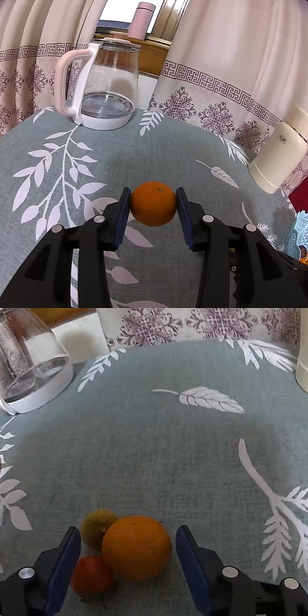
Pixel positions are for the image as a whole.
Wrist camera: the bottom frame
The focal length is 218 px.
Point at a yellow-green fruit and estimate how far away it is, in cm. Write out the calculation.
Pixel: (95, 526)
Edge pixels: (85, 545), (107, 509)
Size in pixels = sqrt((107 - 85)**2 + (545 - 509)**2) = 42 px
Physical size ~ 2.8 cm
Distance = focal length * physical size / size in pixels = 218 * 2.8 / 42 = 14.5 cm
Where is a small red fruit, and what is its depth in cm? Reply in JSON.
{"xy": [91, 576], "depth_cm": 11.4}
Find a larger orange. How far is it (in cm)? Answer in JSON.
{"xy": [137, 547], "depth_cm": 10.9}
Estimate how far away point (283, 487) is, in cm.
12.8
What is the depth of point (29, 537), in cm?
16.8
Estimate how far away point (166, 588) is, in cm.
11.6
